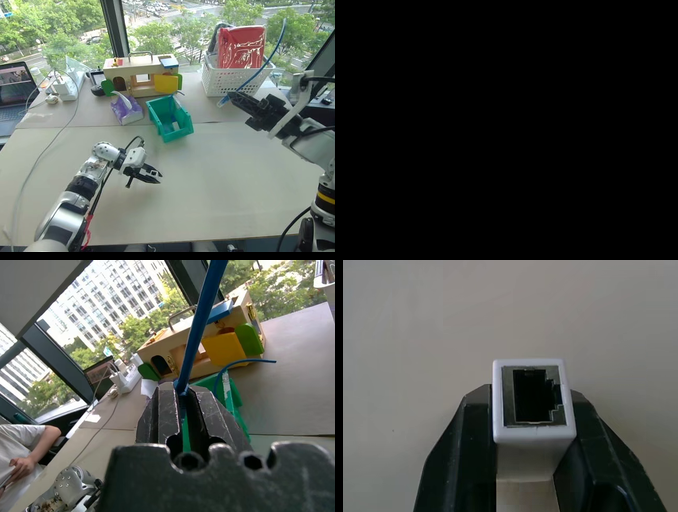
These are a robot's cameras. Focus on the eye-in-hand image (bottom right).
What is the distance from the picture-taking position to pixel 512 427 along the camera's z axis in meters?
0.069

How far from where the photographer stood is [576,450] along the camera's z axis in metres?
0.068

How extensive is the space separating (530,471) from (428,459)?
1.18 inches

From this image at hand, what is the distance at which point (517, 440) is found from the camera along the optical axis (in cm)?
6.9

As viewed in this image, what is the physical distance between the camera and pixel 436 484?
0.060 metres

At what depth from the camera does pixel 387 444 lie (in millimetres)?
96

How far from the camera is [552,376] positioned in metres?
0.078

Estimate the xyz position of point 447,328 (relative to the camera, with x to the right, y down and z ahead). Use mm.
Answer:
(-25, -23, 123)

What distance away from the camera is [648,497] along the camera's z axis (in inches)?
2.45

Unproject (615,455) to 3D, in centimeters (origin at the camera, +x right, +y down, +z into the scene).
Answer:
(2.1, 1.4, 6.6)

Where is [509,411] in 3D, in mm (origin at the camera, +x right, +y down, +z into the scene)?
(0, 6, 71)

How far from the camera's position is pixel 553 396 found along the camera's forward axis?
0.078 metres

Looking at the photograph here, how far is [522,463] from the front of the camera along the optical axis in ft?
0.258
